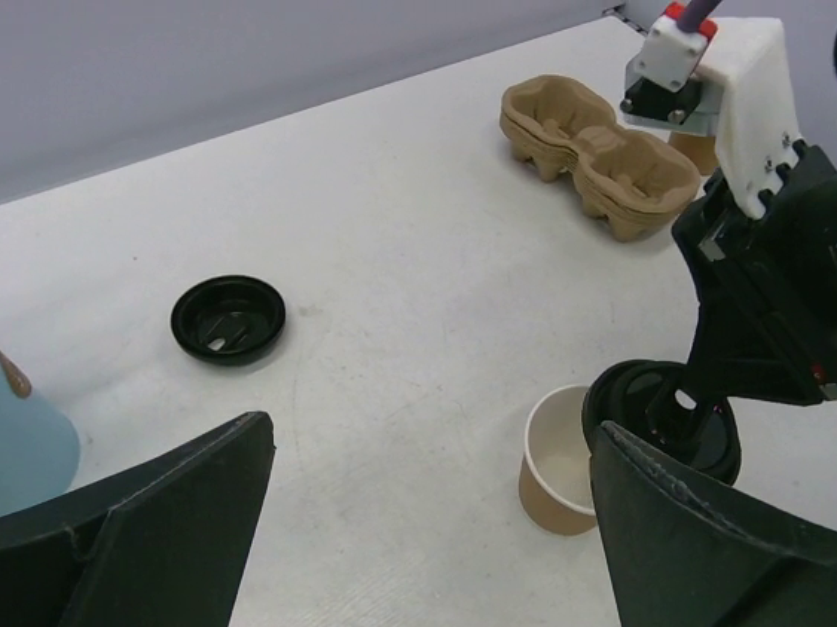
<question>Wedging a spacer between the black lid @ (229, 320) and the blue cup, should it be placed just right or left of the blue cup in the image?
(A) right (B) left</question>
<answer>(A)</answer>
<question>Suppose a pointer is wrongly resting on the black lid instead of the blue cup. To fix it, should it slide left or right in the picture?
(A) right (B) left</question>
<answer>(B)</answer>
